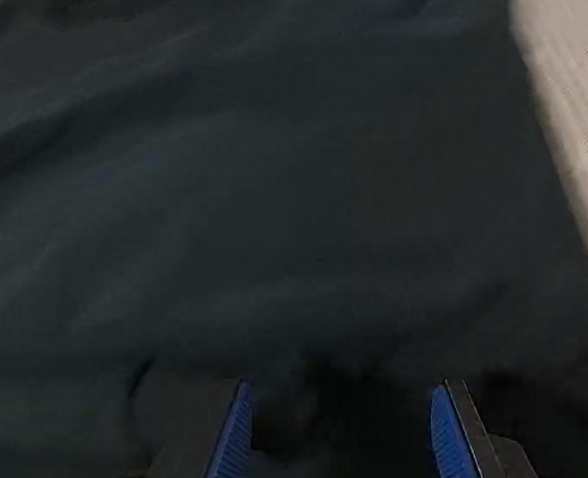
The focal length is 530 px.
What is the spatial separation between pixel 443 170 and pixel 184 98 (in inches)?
5.01

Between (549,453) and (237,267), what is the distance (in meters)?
0.12

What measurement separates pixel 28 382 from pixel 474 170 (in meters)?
0.19

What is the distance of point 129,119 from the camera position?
0.25m

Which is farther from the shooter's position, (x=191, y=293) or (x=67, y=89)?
(x=67, y=89)

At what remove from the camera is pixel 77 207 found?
8.68 inches

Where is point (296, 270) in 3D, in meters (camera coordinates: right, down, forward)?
(0.001, 0.011, 0.181)

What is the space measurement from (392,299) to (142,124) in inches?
5.90

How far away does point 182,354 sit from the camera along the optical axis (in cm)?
17.1

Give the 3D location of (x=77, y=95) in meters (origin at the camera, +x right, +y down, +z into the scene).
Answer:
(-0.121, -0.080, 0.269)

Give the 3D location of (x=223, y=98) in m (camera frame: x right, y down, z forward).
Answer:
(-0.034, -0.066, 0.242)

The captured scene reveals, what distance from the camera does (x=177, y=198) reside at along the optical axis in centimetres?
21.0

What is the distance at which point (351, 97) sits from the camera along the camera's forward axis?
22.8 cm

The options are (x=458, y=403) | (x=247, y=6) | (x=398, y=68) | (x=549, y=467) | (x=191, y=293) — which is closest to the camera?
(x=458, y=403)

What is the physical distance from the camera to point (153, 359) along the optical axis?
0.17 meters

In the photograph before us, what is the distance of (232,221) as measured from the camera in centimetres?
19.8

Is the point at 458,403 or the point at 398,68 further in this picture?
the point at 398,68

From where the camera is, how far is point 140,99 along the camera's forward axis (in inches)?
9.98

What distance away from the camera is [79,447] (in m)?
0.16

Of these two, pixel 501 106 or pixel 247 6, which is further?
pixel 247 6

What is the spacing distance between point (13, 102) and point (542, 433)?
0.32m

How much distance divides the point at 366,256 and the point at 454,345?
4.4cm

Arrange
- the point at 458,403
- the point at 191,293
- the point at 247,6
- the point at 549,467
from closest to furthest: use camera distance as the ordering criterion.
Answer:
the point at 458,403
the point at 549,467
the point at 191,293
the point at 247,6
